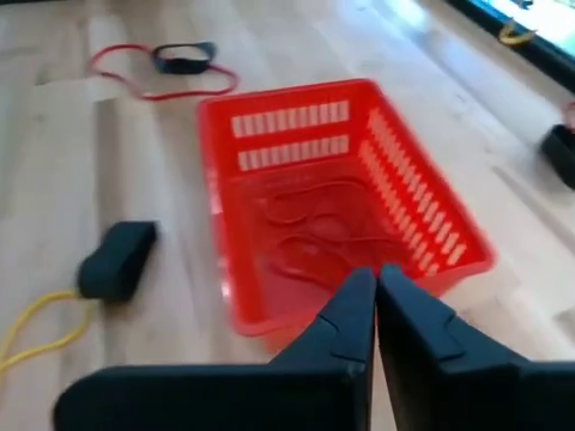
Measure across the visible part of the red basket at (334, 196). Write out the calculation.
Real span ~ 11.5 cm
Edge pixels: (214, 233), (431, 161)
Span in pixels = sqrt((431 - 214)**2 + (233 - 161)**2) = 229 px
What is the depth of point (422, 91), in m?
0.354
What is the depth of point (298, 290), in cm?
21.3
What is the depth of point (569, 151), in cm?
27.8
